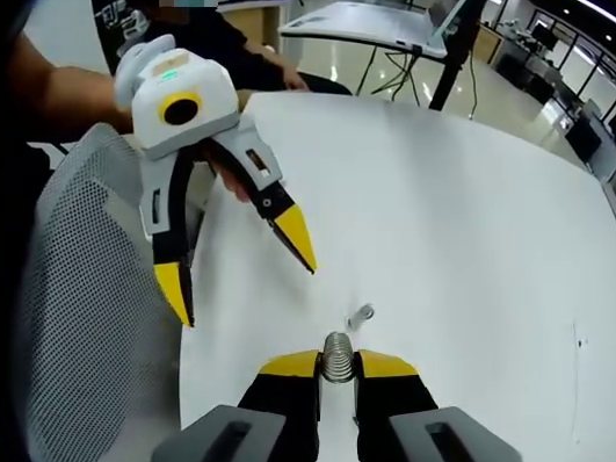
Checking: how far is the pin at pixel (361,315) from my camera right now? Approximately 6.9 inches.
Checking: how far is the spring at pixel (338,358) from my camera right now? Approximately 4.1 inches.
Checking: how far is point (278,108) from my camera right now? Approximately 15.6 inches.
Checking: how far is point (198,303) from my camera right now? Approximately 9.2 inches.
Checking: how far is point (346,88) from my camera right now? Approximately 38.3 inches.
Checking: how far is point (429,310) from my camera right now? Approximately 9.0 inches.
